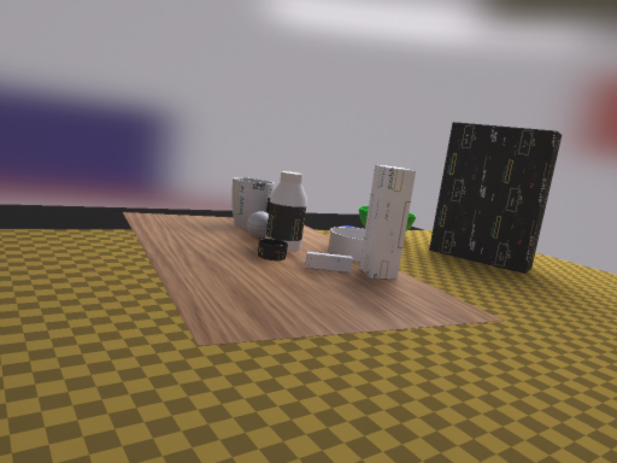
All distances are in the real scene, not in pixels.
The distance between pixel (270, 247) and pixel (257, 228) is 4.2 in.
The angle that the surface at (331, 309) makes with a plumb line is 90°.
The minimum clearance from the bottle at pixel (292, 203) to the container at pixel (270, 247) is 0.8 in.
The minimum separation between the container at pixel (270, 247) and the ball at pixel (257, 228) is 2.7 in.
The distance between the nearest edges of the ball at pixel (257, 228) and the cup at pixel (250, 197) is 1.3 in.
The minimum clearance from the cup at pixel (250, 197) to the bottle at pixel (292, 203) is 3.0 in.
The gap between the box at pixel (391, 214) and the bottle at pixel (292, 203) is 3.7 in.
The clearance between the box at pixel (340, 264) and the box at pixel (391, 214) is 0.7 in.
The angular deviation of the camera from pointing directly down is 80°.
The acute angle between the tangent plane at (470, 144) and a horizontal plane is 90°.
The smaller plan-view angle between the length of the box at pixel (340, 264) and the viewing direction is 84°.
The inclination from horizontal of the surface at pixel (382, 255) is 90°.
